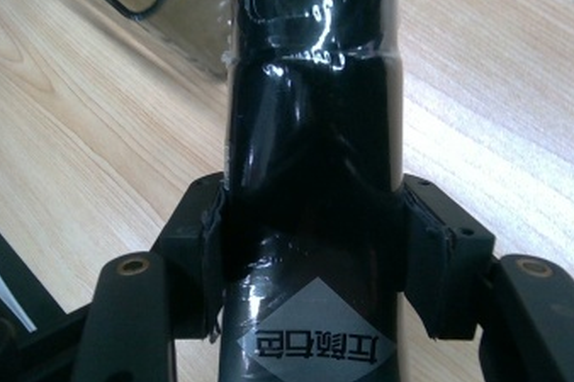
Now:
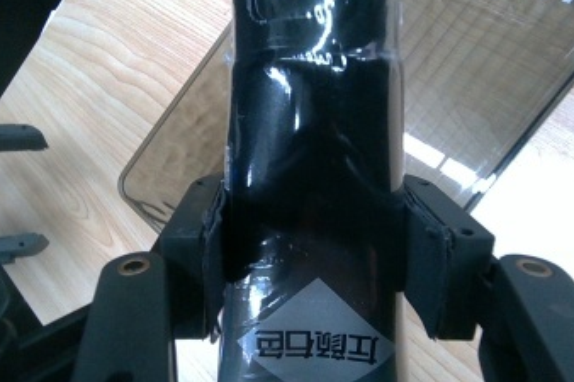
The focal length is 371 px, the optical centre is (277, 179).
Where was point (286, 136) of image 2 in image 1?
moved
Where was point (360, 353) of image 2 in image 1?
moved
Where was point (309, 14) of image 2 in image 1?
moved
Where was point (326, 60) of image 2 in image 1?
moved
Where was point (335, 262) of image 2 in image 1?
moved
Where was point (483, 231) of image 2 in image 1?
on the gripper
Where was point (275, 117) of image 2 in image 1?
moved
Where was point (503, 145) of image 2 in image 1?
out of view
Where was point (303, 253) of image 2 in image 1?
moved
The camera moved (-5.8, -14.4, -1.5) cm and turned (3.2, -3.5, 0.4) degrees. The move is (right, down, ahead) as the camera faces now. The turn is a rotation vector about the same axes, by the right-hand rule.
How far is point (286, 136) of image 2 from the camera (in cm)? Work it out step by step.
Match in image 1: it moved, so can't triangulate
Depth by eye ≈ 7.8 cm
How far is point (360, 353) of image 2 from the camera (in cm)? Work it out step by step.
Match in image 1: it moved, so can't triangulate
Depth by eye ≈ 7.7 cm
